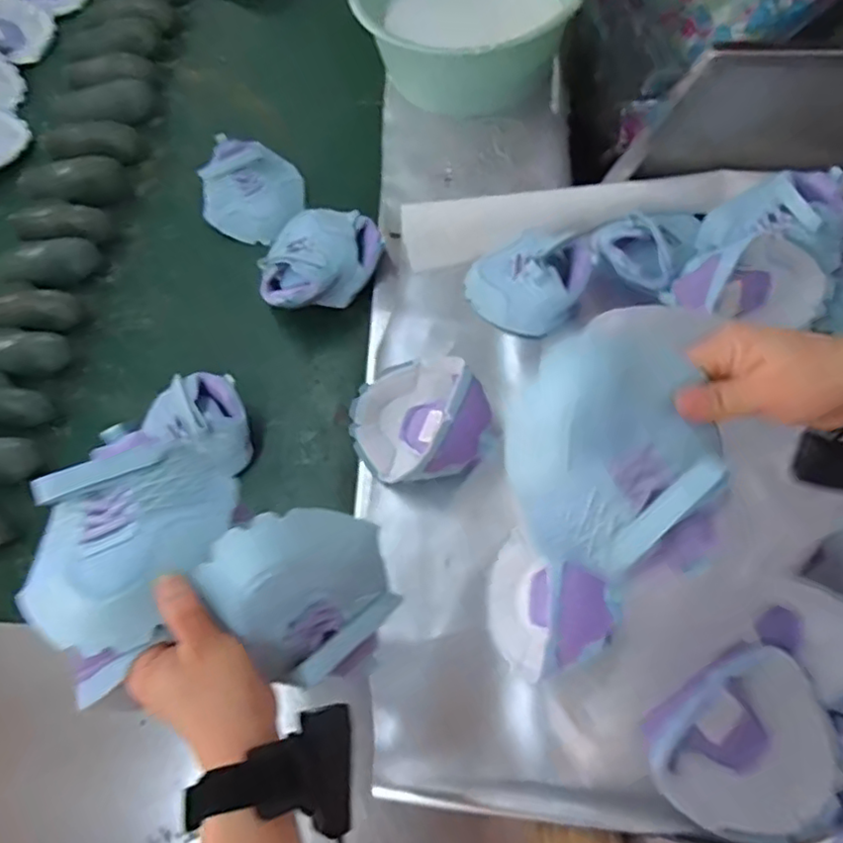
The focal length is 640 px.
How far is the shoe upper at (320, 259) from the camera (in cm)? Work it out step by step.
Endpoints: (259, 261), (378, 261)
Actual span ~ 14.7 cm
Span in the image = 378 - 259 = 119 px
Distance from the camera = focal length * actual span / span in the image = 640 * 14.7 / 119 = 79.1 cm
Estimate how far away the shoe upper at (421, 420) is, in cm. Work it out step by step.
Endpoints: (351, 419), (492, 419)
Actual span ~ 14.4 cm
Span in the image = 492 - 351 = 141 px
Distance from the camera = focal length * actual span / span in the image = 640 * 14.4 / 141 = 65.4 cm
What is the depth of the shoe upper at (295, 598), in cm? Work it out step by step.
Endpoints: (237, 638), (375, 527)
Actual span ~ 11.8 cm
Span in the image = sqrt((375 - 237)**2 + (638 - 527)**2) = 177 px
Distance from the camera = focal length * actual span / span in the image = 640 * 11.8 / 177 = 42.7 cm
